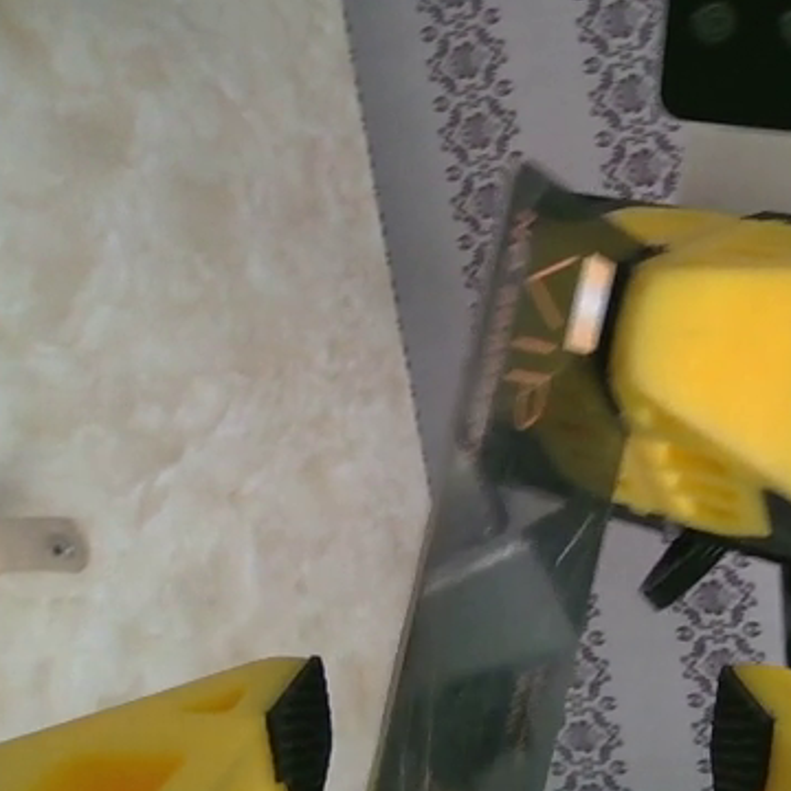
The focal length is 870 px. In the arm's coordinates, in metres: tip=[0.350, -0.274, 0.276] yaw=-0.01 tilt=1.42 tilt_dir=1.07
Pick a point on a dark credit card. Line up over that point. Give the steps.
Dark credit card: pixel (524, 348)
Going straight down, the gripper lands: left of the picture
Offset right in the picture ≈ -0.014 m, ignoring height (the point only appears right of the landing spot because of the viewpoint)
Offset up in the picture ≈ 0.037 m
Picture right, in the arm's axes = (cos(yaw), sin(yaw)) = (cos(-0.01), sin(-0.01)) = (1.000, -0.010)
Picture up, in the arm's axes = (-sin(yaw), cos(yaw)) = (0.010, 1.000)
Move = offset right * picture right + offset up * picture up = -0.014 * (1.000, -0.010) + 0.037 * (0.010, 1.000) = (-0.014, 0.037) m
Target = tip + move = (0.350, -0.274) + (-0.014, 0.037) = (0.336, -0.237) m
Length of the move = sqrt((-0.014)^2 + 0.037^2) = 0.040 m
Lined up already (within 0.02 m)? 0.040 >= 0.02, so no
